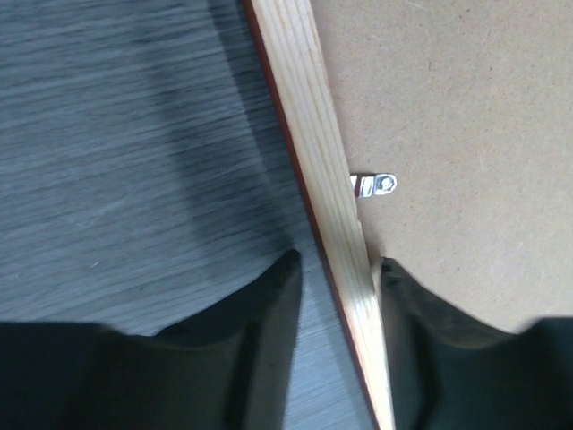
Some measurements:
Would a 0.9 cm advance of the TCP along its approach vector fall short of the small metal clip? Answer yes or no.

yes

lateral offset of the small metal clip from the gripper fingers? Use a full sentence.

The left/right displacement of the small metal clip relative to the tool tip is 1.5 cm to the right.

